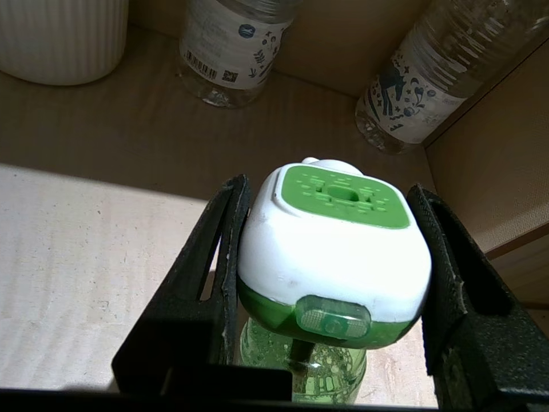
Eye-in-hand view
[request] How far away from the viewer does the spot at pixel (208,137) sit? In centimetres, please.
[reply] 26.8
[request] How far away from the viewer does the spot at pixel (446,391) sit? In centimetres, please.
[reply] 7.1
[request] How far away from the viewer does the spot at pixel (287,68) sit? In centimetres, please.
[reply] 32.6
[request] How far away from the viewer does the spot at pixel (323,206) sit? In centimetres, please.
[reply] 8.4
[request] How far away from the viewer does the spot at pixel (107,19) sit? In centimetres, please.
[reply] 22.7
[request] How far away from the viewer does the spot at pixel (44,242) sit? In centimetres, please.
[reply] 19.4
